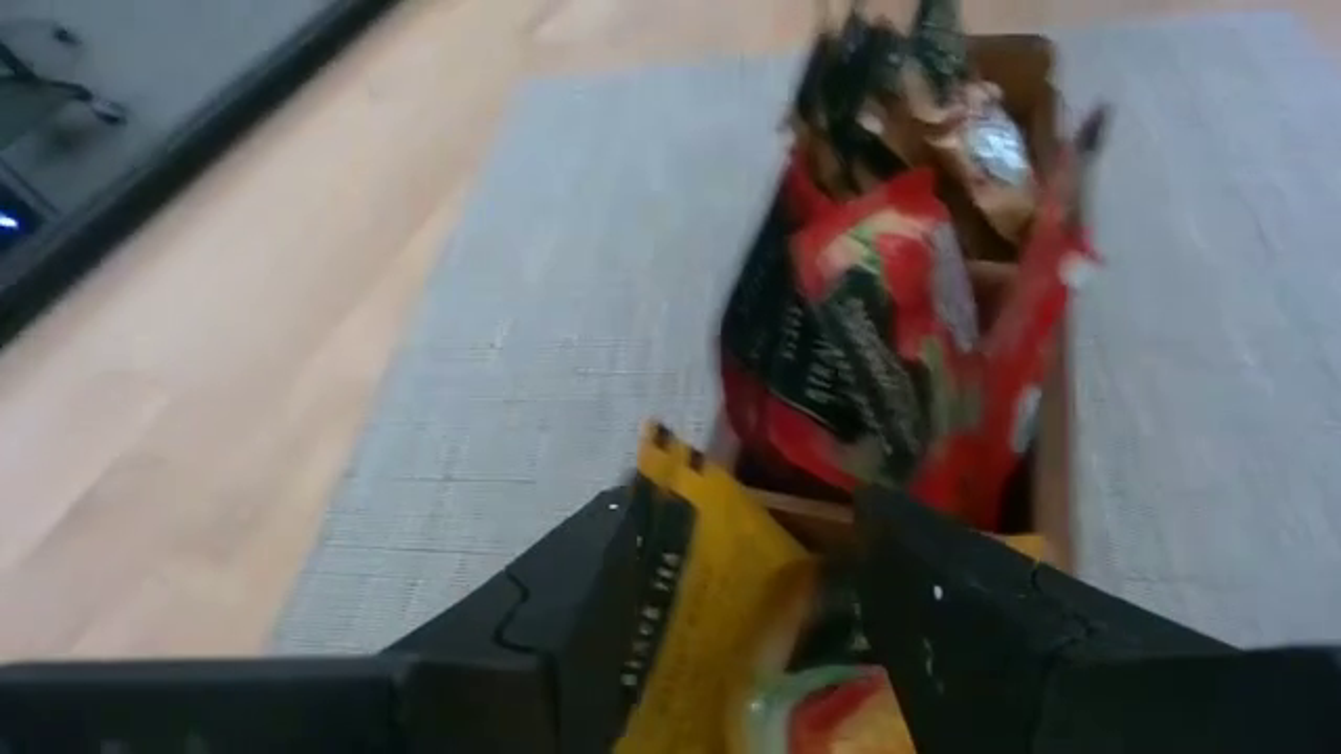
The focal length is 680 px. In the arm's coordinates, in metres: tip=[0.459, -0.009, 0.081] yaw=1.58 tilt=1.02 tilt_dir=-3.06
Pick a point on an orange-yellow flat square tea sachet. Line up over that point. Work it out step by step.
Orange-yellow flat square tea sachet: pixel (702, 608)
Going straight down, the gripper lands at: (744, 551)
Offset right in the picture ≈ -0.008 m
Offset up in the picture ≈ -0.010 m
Picture right, in the arm's axes = (cos(yaw), sin(yaw)) = (cos(1.58), sin(1.58)) = (-0.009, 1.000)
Picture up, in the arm's axes = (-sin(yaw), cos(yaw)) = (-1.000, -0.009)
Move = offset right × picture right + offset up × picture up = -0.008 × (-0.009, 1.000) + (-0.010) × (-1.000, -0.009) = (0.010, -0.008) m
New position = tip + move = (0.459, -0.009) + (0.010, -0.008) = (0.469, -0.017) m
Length of the move = √(0.010² + (-0.008)²) = 0.013 m
Lined up already (within 0.02 m)? 0.013 < 0.02, so yes
